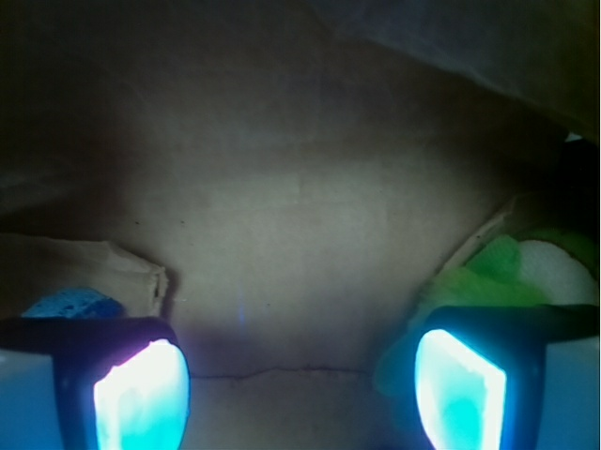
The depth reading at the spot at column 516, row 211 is 98 mm.
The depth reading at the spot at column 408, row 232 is 109 mm.
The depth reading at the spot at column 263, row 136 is 102 mm.
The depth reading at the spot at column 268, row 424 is 109 mm.
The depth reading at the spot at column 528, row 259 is 82 mm.
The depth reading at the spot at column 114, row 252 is 110 mm.
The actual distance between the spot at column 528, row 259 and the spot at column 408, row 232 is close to 37 mm.
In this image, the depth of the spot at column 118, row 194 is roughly 110 mm.
